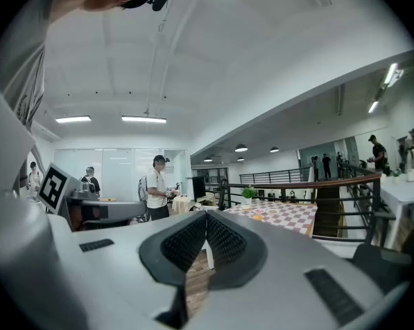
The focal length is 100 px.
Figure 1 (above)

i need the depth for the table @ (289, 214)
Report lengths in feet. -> Around 2.8ft.
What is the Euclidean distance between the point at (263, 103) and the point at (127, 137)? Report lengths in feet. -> Around 13.6ft.
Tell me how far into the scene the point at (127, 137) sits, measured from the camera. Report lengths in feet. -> Around 10.3ft.
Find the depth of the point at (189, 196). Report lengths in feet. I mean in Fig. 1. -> Around 6.5ft.
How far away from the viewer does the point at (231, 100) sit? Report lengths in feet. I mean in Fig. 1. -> Around 6.8ft.
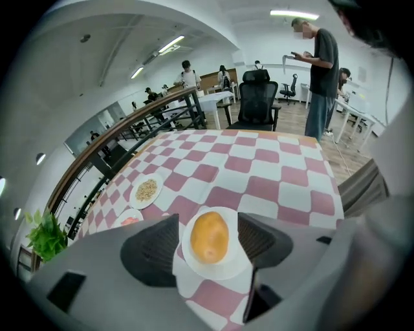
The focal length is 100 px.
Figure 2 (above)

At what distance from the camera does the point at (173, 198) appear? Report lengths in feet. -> Around 0.9ft.
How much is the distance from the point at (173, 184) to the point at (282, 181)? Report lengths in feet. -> Around 1.1ft.
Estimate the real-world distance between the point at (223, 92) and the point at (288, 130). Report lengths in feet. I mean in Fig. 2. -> Around 5.2ft.
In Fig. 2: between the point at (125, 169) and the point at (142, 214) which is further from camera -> The point at (125, 169).
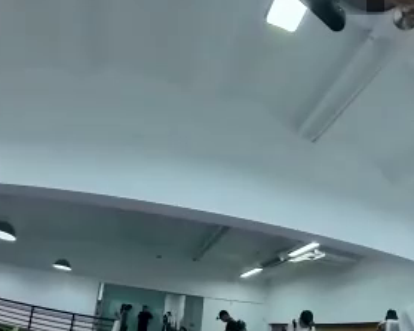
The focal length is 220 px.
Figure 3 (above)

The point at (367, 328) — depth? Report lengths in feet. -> Around 11.1ft.
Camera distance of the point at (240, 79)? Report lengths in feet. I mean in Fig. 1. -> Around 5.8ft.
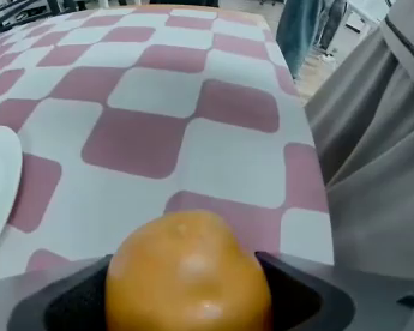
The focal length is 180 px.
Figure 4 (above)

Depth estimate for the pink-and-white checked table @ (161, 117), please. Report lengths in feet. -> Around 0.5ft.
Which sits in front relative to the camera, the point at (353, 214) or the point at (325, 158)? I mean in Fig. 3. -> The point at (353, 214).
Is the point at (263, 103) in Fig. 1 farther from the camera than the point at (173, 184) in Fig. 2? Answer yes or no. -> Yes.
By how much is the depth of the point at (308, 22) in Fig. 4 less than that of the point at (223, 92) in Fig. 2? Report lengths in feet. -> 2.8ft.
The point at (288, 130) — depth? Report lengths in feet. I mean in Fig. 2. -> Around 5.5ft.
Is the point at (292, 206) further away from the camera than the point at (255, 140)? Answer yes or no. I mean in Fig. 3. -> No.
